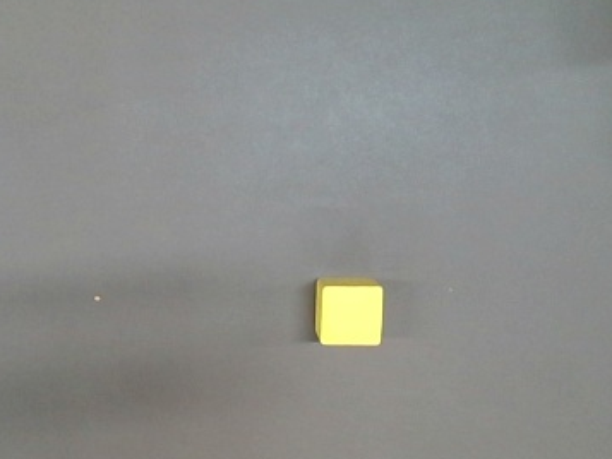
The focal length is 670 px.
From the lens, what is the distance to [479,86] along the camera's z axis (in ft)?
1.918

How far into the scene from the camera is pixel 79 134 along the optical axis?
563 mm

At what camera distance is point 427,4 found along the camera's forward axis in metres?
0.575

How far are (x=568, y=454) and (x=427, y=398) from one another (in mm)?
142

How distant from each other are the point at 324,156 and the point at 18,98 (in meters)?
0.269

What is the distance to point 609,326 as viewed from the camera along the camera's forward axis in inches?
24.07

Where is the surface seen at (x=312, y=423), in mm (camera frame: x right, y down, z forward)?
(6, 179, 601)

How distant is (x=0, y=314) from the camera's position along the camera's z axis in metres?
0.572

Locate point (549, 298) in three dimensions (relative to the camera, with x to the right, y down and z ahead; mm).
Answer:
(213, 62, 605)

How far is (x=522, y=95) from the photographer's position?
1.928 ft

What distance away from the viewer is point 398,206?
1.933 ft

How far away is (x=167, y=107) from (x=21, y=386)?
0.287 metres

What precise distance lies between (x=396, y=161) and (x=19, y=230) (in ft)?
1.100

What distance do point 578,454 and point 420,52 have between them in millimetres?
389

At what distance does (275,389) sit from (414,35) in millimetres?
329

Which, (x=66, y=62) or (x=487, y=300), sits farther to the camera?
(x=487, y=300)

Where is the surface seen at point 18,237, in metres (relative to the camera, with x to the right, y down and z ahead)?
(-0.256, 0.006, 0.567)

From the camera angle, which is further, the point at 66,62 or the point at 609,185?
the point at 609,185

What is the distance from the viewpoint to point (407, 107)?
582 mm

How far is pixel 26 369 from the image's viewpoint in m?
0.577

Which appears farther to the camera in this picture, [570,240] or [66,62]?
[570,240]
